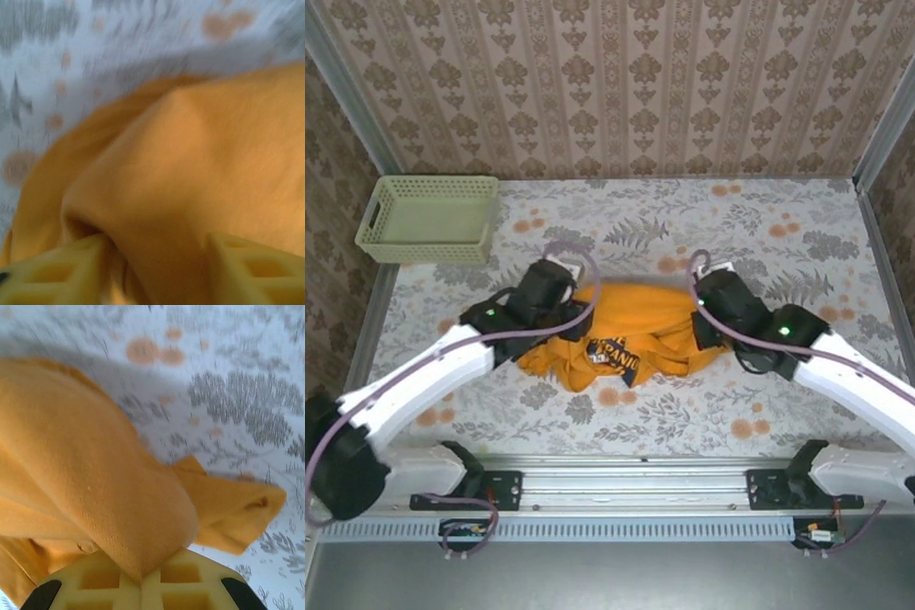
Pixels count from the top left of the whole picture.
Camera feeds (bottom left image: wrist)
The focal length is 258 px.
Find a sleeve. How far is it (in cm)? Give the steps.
Position in the image: (234, 512)
Edges: (205, 545), (228, 479)
Apparent size = √((228 − 205)² + (545 − 479)²) = 70 px
True size ≈ 7.7 cm
Distance = focal length × true size / apparent size = 258 × 7.7 / 70 = 28.4 cm
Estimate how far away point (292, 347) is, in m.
0.363
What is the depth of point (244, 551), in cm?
28.0
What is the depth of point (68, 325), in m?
0.355
